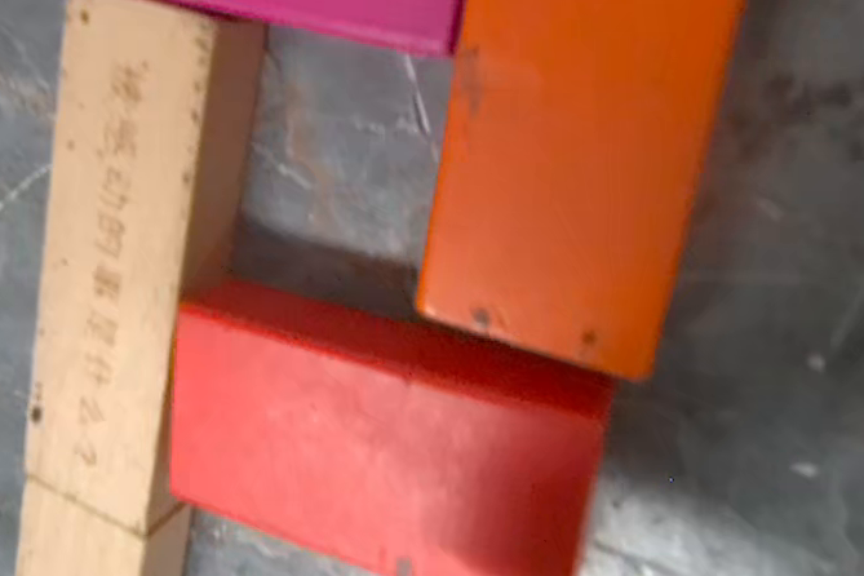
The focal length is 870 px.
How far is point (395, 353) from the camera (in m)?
0.112
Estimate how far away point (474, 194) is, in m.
0.102
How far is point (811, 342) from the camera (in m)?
0.105
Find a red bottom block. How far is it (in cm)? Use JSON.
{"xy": [389, 442], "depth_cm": 11.3}
